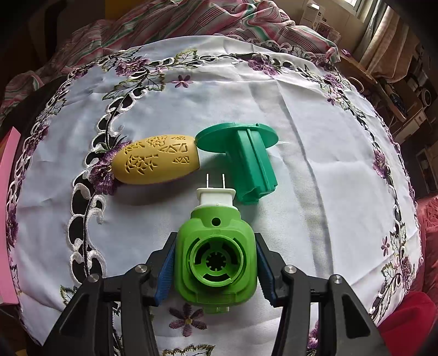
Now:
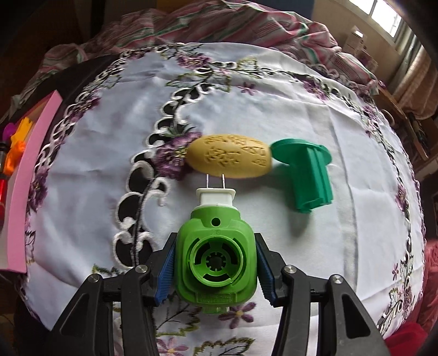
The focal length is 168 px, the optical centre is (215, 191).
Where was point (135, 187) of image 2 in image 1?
[77, 209]
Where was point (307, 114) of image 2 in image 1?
[251, 93]
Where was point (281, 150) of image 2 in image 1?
[209, 140]
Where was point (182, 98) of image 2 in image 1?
[116, 108]
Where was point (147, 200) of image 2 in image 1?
[88, 220]
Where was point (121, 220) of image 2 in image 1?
[72, 242]
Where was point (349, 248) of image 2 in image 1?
[317, 234]
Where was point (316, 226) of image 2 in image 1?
[268, 216]
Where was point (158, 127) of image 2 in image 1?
[94, 145]
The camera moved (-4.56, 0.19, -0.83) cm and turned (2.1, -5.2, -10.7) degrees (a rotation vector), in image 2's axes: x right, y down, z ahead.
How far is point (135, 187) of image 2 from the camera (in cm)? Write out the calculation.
Match in image 1: (77, 209)
Lens distortion: too large to triangulate
Estimated depth ≈ 13.6 cm
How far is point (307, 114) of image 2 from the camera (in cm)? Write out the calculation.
Match in image 1: (251, 93)
Lens distortion: too large to triangulate
Estimated depth ≈ 19.8 cm
